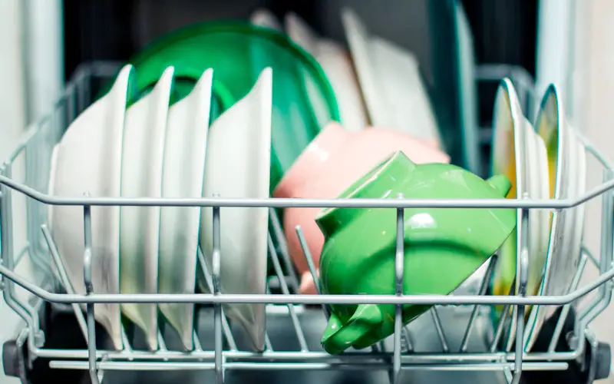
Operator: camera to the green bowl at (242, 74) distance pls
A. 27.2 cm
B. 110.6 cm
C. 13.5 cm
D. 54.9 cm
Robot: B.
Operator: Depth-wise, the green ceramic mug or the pale pink dish at (336, 177): which comes first?
A. the pale pink dish
B. the green ceramic mug
Robot: B.
Operator: Determine whether the point at (209, 44) is positioned at a distance of less than 190 cm from the camera.
A. Yes
B. No
Robot: A.
Operator: depth check: the point at (359, 306) vs the point at (265, 0), which is farther
A. the point at (265, 0)
B. the point at (359, 306)
Robot: A.
Operator: What distance separates the ceramic dish at (100, 180) from the white bowl at (143, 216)?
A. 2.2 cm
B. 1.0 cm
C. 4.5 cm
D. 0.5 cm
Robot: C.
Operator: Estimate depth: the ceramic dish at (100, 180).
A. 11.8 cm
B. 44.1 cm
C. 85.3 cm
D. 22.8 cm
Robot: C.
Operator: Where along the depth axis is the white bowl at (143, 216), counting from the camera?
A. 38.9 cm
B. 84.2 cm
C. 182.1 cm
Robot: B.
